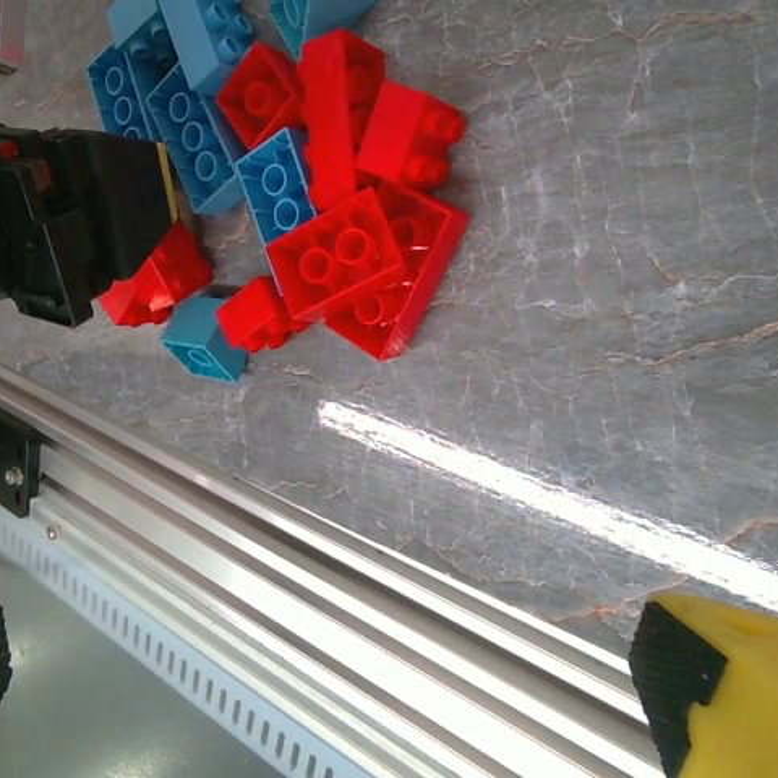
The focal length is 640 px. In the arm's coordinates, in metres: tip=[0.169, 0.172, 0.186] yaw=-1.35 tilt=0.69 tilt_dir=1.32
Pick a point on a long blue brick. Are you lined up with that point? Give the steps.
Long blue brick: at (209, 31)
Going straight down, the gripper lands at: (596, 417)
Error right in the image: about -0.157 m
Error up in the image: about 0.154 m
Image right, in the arm's axes = (cos(yaw), sin(yaw)) = (cos(-1.35), sin(-1.35)) = (0.219, -0.976)
Image up, in the arm's axes = (-sin(yaw), cos(yaw)) = (0.976, 0.219)
Move = error right * image right + error up * image up = -0.157 * (0.219, -0.976) + 0.154 * (0.976, 0.219) = (0.116, 0.187) m
New position = tip + move = (0.169, 0.172) + (0.116, 0.187) = (0.285, 0.359) m
Length of the move = sqrt(0.116^2 + 0.187^2) = 0.220 m
Lined up (within 0.02 m)? 0.220 >= 0.02, so no
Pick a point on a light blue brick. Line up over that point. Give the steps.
Light blue brick: at (192, 336)
Going straight down, the gripper lands at: (596, 417)
Error right in the image: about -0.177 m
Error up in the image: about 0.022 m
Image right, in the arm's axes = (cos(yaw), sin(yaw)) = (cos(-1.35), sin(-1.35)) = (0.219, -0.976)
Image up, in the arm's axes = (-sin(yaw), cos(yaw)) = (0.976, 0.219)
Move = error right * image right + error up * image up = -0.177 * (0.219, -0.976) + 0.022 * (0.976, 0.219) = (-0.017, 0.178) m
New position = tip + move = (0.169, 0.172) + (-0.017, 0.178) = (0.152, 0.350) m
Length of the move = sqrt((-0.017)^2 + 0.178^2) = 0.179 m
Lined up to begin with (within 0.02 m)? 0.179 >= 0.02, so no
